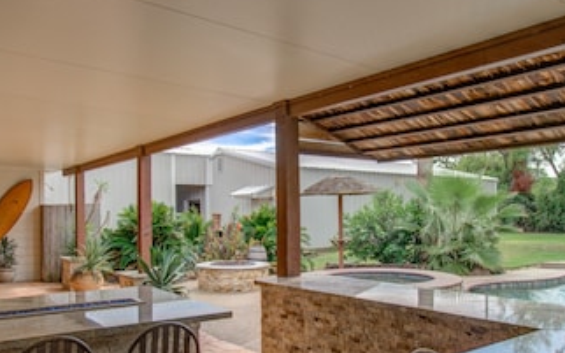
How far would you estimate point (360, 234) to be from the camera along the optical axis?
34.3ft

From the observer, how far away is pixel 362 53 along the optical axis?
10.3 feet

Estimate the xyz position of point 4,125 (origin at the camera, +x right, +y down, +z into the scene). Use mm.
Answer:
(-3067, -546, 5492)

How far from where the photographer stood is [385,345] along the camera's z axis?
3.29 metres

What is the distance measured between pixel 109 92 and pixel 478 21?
2.76 m

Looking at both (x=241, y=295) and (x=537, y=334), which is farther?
(x=241, y=295)

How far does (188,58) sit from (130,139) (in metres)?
3.56

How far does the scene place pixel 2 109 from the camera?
4.67 m

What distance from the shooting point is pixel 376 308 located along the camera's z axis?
336cm

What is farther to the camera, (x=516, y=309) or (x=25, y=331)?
(x=516, y=309)

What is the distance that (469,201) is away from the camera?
9.25 metres

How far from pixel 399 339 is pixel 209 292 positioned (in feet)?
21.3

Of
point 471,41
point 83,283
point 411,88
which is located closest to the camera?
point 471,41

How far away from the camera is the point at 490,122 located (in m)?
4.38

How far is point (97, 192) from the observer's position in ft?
39.5

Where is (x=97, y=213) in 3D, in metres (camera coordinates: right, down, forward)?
(-4.39, 0.90, 11.72)

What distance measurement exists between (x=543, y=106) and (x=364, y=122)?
4.85 feet

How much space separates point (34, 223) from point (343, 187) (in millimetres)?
6293

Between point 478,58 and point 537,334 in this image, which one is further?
point 478,58

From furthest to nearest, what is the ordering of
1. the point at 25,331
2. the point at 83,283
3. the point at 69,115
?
the point at 83,283, the point at 69,115, the point at 25,331

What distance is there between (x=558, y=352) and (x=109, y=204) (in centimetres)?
1246

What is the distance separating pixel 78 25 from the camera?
2649 millimetres

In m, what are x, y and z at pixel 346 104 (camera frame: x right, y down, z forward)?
(0.49, -0.54, 3.97)
